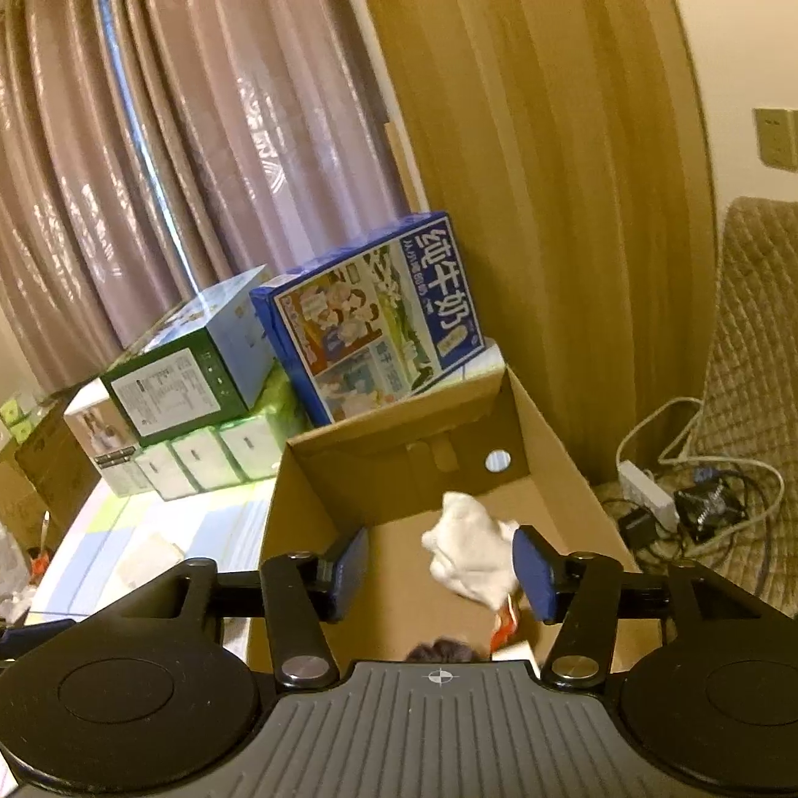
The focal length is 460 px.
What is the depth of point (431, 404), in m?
0.40
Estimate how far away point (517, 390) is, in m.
0.38
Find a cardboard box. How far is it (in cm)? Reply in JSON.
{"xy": [380, 472], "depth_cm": 43.0}
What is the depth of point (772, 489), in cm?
58.0
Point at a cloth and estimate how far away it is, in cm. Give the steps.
Location: (469, 544)
Edge pixels: (454, 591), (492, 518)
Span in pixels = sqrt((492 - 454)^2 + (591 - 518)^2) = 82 px
Real span ≈ 6.9 cm
Depth = focal length * real span / span in pixels = 460 * 6.9 / 82 = 38.7 cm
